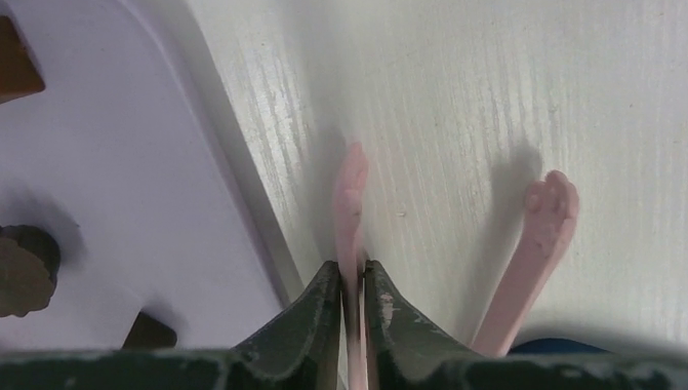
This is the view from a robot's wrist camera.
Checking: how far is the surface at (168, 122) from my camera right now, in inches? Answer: roughly 5.3 in
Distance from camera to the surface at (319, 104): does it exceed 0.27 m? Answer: nope
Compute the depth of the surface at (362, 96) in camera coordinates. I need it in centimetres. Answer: roughly 13.0 cm
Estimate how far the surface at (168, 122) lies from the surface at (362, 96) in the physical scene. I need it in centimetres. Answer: roughly 5.8 cm
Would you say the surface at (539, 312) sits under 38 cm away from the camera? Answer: yep
